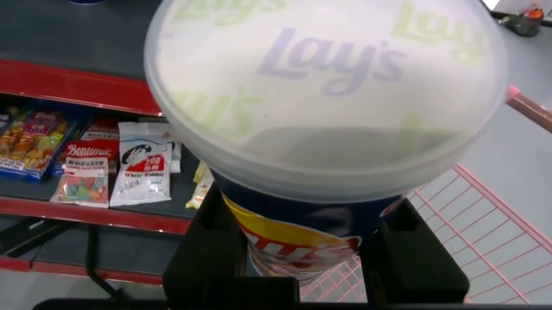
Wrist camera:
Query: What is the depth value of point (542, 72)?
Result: Approx. 251.3 centimeters.
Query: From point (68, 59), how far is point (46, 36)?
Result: Approx. 6.6 centimeters.
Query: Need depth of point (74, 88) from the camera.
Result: Approx. 33.9 centimeters.
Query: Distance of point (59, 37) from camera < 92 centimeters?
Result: Yes.
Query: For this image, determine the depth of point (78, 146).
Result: Approx. 70.5 centimeters.
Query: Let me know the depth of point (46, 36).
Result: Approx. 36.5 centimeters.
